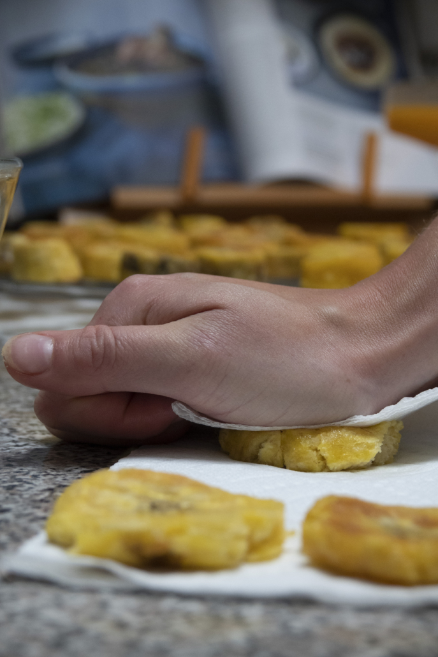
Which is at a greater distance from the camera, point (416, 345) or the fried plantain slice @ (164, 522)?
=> Point (416, 345).
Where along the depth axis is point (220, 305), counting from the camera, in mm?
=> ~459 mm.
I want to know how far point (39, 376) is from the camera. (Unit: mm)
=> ~448 mm.
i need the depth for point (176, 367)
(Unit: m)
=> ~0.443 m.
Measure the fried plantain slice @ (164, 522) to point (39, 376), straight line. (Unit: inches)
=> ~4.6 in.
